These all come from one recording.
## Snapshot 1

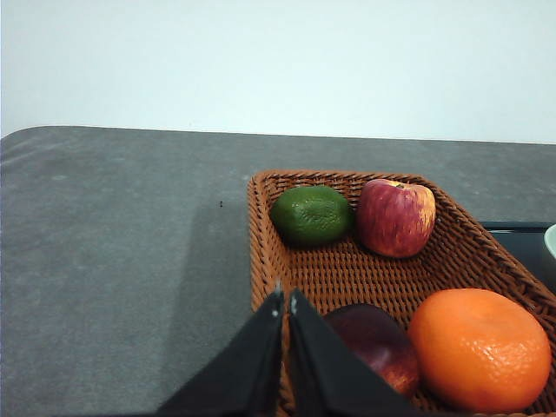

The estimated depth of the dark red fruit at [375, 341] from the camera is 20 centimetres.
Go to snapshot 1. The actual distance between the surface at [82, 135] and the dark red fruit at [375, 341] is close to 63 centimetres.
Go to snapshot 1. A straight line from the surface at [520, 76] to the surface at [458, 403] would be 71 centimetres long.
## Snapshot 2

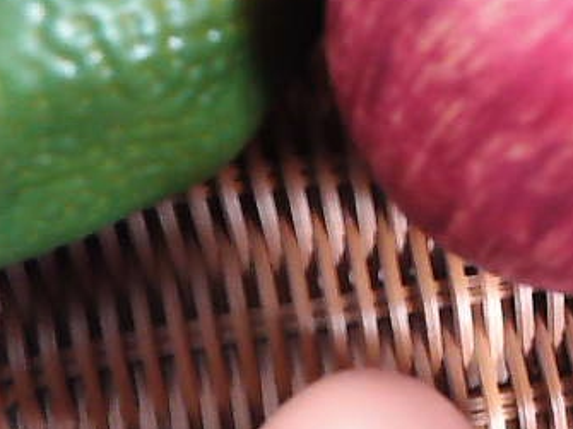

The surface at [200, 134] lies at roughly 10 centimetres from the camera.
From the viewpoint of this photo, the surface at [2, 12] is 8 centimetres away.
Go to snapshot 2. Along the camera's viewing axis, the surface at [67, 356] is 13 centimetres out.
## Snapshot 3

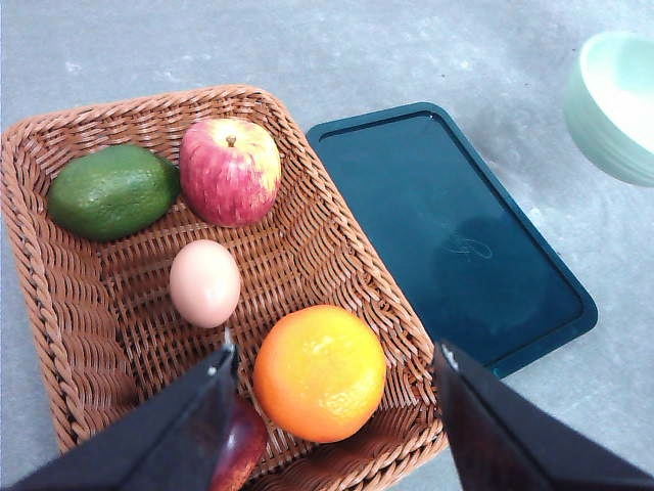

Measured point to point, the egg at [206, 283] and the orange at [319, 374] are 9 centimetres apart.
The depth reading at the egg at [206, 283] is 29 centimetres.
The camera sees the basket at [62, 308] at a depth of 26 centimetres.
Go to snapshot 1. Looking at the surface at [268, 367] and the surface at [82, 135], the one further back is the surface at [82, 135].
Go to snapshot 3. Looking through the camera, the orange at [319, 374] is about 25 centimetres away.
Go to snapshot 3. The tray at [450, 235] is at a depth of 41 centimetres.
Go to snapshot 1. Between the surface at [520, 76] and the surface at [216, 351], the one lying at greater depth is the surface at [520, 76].
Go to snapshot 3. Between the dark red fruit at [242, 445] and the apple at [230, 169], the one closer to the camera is the dark red fruit.
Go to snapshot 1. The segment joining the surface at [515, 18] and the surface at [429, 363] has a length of 69 centimetres.
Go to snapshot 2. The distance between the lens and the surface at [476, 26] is 6 centimetres.
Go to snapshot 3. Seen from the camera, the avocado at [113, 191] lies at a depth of 30 centimetres.
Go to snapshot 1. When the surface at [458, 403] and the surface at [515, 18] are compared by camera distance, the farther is the surface at [515, 18].
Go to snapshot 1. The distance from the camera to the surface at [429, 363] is 22 centimetres.
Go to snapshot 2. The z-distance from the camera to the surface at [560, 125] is 6 centimetres.
